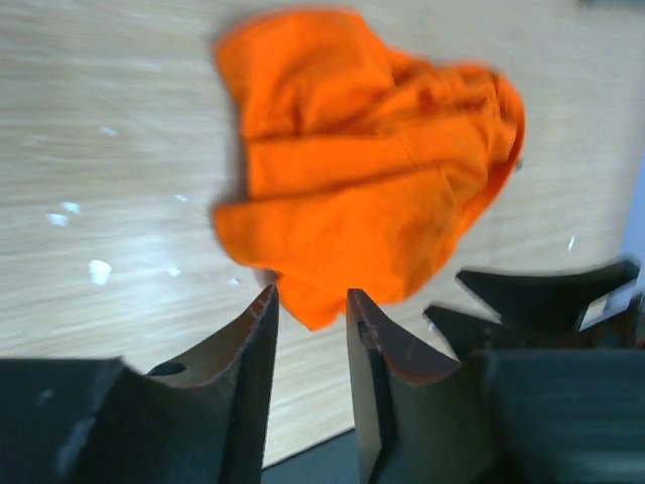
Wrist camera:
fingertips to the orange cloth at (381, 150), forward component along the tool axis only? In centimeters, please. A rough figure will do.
15
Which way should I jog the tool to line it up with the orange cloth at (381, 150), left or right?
right
